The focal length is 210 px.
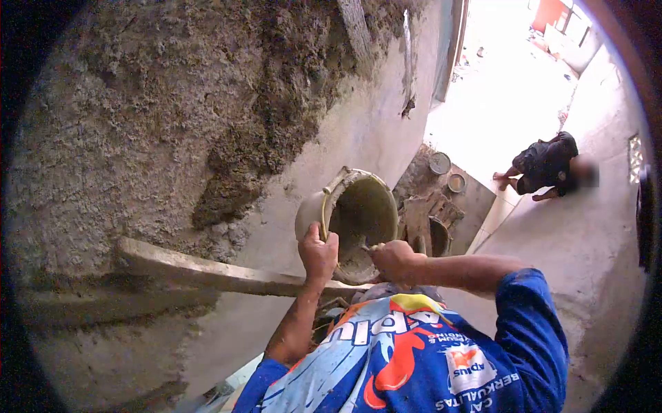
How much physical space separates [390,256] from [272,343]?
30.1 centimetres

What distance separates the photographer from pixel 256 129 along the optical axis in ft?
1.331

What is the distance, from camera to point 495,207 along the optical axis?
1.697 meters

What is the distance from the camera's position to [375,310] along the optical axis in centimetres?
37.4

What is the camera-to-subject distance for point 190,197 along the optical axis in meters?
0.366

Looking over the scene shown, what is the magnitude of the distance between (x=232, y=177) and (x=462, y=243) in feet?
7.014

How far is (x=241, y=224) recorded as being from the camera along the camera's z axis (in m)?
0.528

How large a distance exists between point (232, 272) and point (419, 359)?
1.326 feet

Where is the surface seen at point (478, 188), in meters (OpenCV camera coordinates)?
(1.563, -0.313, 1.799)

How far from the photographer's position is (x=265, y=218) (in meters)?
0.605

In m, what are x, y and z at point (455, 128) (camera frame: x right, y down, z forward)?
(1.227, -0.875, 1.651)

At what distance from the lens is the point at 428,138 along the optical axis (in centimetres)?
199.4

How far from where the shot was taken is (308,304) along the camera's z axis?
392 millimetres

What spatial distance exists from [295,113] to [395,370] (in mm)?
518

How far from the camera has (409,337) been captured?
237mm

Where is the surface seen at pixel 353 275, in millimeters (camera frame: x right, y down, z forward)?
(64, 147, 534)

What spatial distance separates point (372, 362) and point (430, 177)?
214.2 cm
